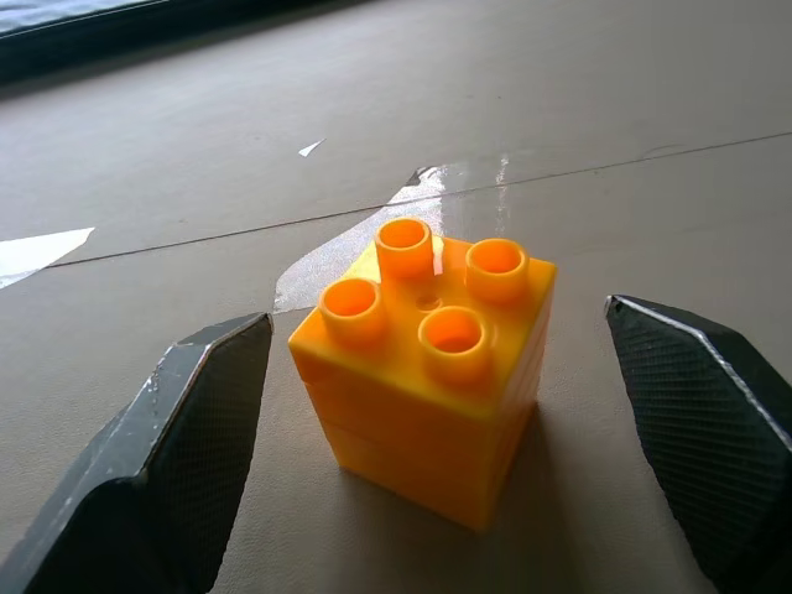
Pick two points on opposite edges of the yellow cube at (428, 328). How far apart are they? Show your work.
Real span ~ 5.0 cm
Endpoints: (370, 479), (463, 241)
Span in the image = sqrt((463 - 370)**2 + (479 - 241)**2) = 256 px
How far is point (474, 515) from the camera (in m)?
0.09
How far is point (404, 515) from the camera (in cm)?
9.5
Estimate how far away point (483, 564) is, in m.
0.09
